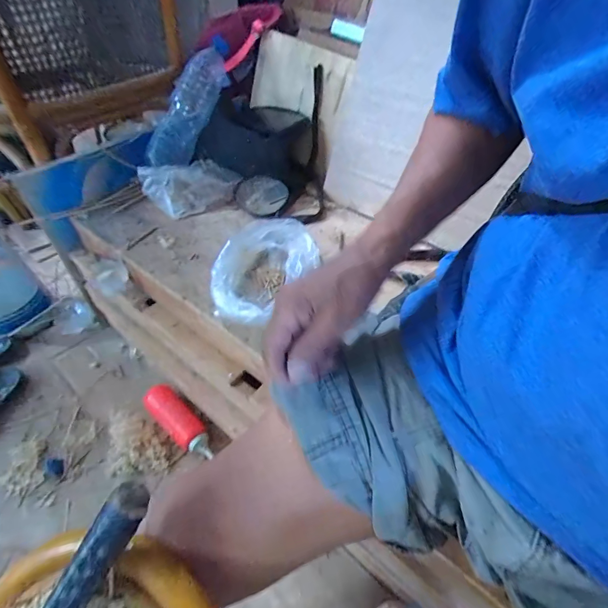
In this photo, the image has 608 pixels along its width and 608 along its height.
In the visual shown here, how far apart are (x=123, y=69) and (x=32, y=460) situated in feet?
2.587

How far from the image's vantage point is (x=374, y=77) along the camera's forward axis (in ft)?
1.897

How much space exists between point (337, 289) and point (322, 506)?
0.178 metres

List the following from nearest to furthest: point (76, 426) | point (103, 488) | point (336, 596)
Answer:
point (336, 596)
point (103, 488)
point (76, 426)

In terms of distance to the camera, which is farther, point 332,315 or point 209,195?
point 209,195

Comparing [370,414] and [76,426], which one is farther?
[76,426]

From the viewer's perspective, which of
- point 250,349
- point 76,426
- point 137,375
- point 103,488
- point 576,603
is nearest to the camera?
point 576,603

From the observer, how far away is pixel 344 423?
11.33 inches

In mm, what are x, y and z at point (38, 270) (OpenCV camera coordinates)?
(-741, -93, 983)

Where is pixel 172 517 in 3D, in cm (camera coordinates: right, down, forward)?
(-10.5, 17.1, 28.2)

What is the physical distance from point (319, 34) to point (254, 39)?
0.432ft

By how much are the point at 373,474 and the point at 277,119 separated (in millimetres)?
671

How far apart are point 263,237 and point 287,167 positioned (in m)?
0.292

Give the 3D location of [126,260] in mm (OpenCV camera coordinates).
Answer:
(-277, -67, 549)

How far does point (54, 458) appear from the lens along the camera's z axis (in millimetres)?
616

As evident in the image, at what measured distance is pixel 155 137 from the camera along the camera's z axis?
24.59 inches

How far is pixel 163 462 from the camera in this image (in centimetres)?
61.4

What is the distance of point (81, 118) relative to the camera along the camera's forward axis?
75.3 cm

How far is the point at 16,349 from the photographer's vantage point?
0.752 metres

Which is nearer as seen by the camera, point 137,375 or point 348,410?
point 348,410

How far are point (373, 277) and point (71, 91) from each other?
767mm

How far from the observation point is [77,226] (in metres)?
0.611

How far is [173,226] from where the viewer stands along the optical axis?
2.010 feet
